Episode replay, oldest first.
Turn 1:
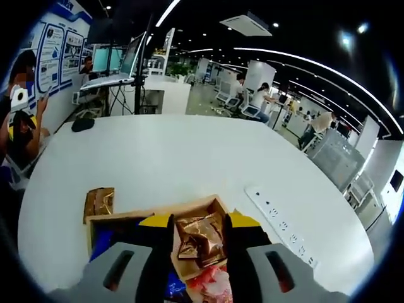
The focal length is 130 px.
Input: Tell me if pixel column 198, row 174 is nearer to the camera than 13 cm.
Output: Nope.
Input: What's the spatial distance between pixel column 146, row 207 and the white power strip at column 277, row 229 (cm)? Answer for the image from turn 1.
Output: 26.7 cm.
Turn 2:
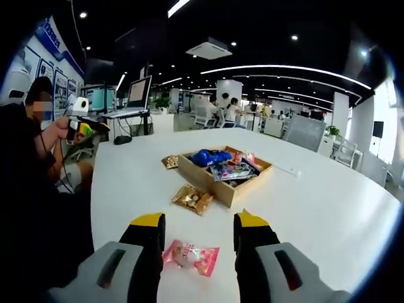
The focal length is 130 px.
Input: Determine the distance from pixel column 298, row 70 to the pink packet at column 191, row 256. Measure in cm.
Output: 538.1 cm.
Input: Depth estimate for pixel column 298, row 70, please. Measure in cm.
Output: 295.4 cm.
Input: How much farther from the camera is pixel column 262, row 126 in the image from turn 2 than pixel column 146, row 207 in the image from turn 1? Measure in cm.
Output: 496.9 cm.
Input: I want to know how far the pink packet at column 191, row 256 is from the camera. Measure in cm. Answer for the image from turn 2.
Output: 12.4 cm.
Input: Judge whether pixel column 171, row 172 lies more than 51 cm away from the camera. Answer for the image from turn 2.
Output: Nope.
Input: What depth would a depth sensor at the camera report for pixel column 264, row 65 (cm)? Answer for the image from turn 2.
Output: 305.5 cm.
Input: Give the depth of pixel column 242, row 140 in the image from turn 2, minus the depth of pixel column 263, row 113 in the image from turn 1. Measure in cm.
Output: -191.2 cm.
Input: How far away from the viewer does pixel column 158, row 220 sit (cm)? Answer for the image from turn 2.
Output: 8.6 cm.
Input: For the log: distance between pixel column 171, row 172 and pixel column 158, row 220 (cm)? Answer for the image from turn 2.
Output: 28.3 cm.
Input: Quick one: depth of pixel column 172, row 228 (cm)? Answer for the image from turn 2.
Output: 18.9 cm.
